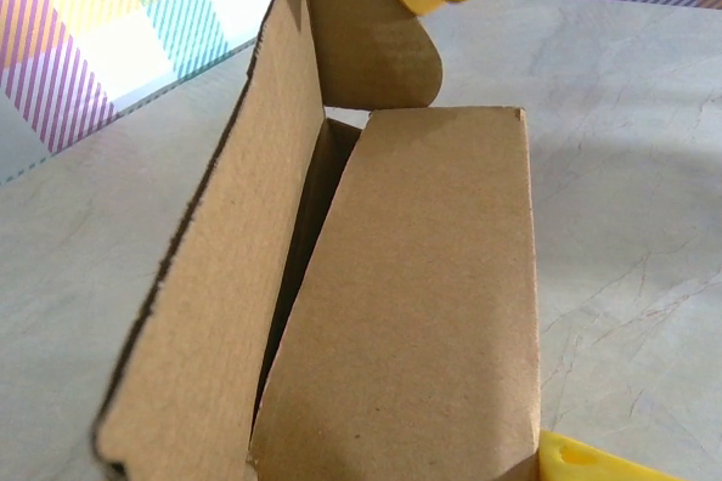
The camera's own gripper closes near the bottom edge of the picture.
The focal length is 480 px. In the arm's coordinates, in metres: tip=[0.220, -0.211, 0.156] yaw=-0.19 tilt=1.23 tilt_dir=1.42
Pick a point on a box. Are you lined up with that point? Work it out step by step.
Box: at (401, 356)
Going straight down, the gripper lands at: (386, 464)
Error right in the picture ≈ 0.006 m
Error up in the picture ≈ 0.012 m
Picture right, in the arm's axes = (cos(yaw), sin(yaw)) = (cos(-0.19), sin(-0.19)) = (0.982, -0.189)
Picture up, in the arm's axes = (-sin(yaw), cos(yaw)) = (0.189, 0.982)
Move = error right · picture right + error up · picture up = 0.006 · (0.982, -0.189) + 0.012 · (0.189, 0.982) = (0.008, 0.011) m
New position = tip + move = (0.220, -0.211) + (0.008, 0.011) = (0.228, -0.200) m
Length of the move = √(0.008² + 0.011²) = 0.014 m
Lined up (within 0.02 m)? 0.014 < 0.02, so yes
